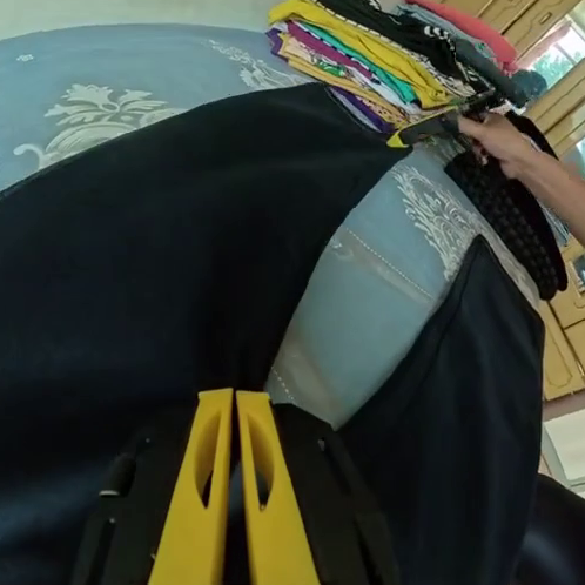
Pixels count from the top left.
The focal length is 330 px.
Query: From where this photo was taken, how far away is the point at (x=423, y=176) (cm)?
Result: It's roughly 75.1 cm from the lens.
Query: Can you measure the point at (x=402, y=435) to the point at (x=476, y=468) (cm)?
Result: The distance is about 12.5 cm.
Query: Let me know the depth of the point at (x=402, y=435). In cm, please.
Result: Approximately 27.1 cm.
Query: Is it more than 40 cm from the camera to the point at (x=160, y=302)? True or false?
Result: false
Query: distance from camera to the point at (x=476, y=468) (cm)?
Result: That's 30.2 cm.
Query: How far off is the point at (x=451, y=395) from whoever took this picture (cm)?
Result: It's roughly 33.9 cm from the lens.
